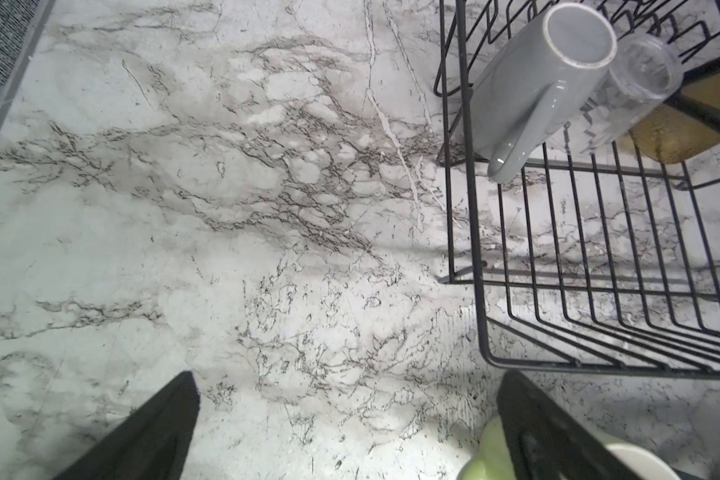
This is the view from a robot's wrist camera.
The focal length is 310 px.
To centre the grey mug in the frame, would a left or right pan of the camera help?
Answer: right
If only the left half of the picture were kept, would the grey mug be cropped out?
Answer: yes
From which side should air be blown at the rack near column 586, row 245 to move it toward the photo's middle, left or right?
Answer: right
